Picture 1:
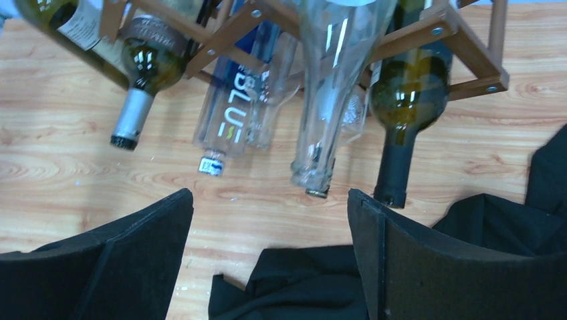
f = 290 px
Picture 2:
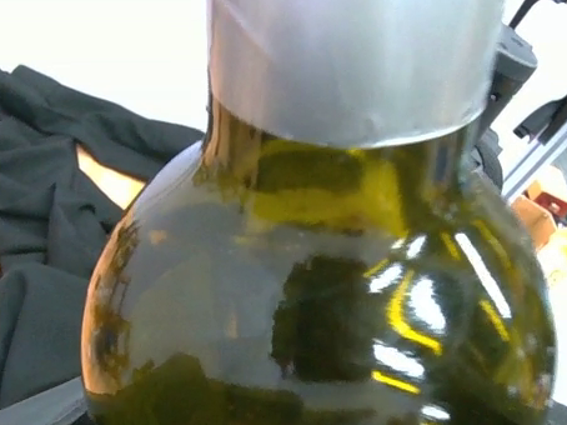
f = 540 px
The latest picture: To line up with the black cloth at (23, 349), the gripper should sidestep left.
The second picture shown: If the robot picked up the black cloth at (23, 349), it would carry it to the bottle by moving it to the right in the frame.
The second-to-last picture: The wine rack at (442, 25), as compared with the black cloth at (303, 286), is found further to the right in the image.
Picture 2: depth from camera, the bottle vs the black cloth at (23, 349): closer
